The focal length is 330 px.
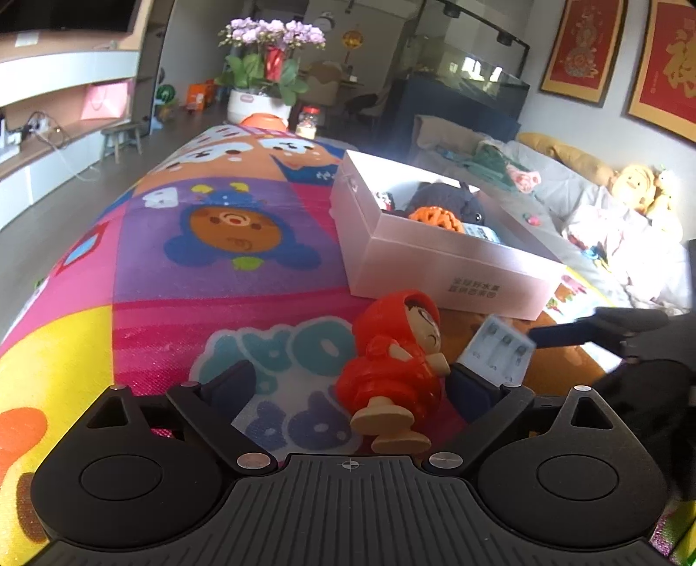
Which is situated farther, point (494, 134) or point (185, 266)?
point (494, 134)

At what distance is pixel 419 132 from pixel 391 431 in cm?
211.1

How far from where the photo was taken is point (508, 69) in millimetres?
2126

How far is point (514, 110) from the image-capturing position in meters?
2.118

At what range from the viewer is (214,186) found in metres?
0.313

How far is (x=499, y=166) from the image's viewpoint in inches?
59.27

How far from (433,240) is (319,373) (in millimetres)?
120

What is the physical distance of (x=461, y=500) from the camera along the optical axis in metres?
0.048

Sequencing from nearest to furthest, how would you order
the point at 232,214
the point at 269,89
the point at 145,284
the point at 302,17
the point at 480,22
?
the point at 145,284
the point at 232,214
the point at 269,89
the point at 480,22
the point at 302,17

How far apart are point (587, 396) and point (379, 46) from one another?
6032 millimetres

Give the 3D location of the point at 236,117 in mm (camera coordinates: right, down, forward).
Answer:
(-430, -646, 1051)

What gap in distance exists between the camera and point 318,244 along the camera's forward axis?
0.971 ft

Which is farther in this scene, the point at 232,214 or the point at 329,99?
the point at 329,99

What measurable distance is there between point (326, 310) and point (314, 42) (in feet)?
3.954

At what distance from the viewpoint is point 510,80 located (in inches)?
79.09

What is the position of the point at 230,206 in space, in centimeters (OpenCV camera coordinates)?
(-11.9, -8.2, 30.1)

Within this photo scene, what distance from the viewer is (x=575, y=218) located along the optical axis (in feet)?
3.508

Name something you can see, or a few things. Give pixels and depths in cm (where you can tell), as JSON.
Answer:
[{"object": "pink box", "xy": [435, 261], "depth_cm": 23.4}, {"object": "dark plush", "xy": [448, 198], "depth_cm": 34.2}, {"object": "mat", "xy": [131, 261], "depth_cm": 19.0}, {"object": "orange ball", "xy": [435, 220]}, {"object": "red doll", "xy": [394, 370], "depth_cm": 12.3}]
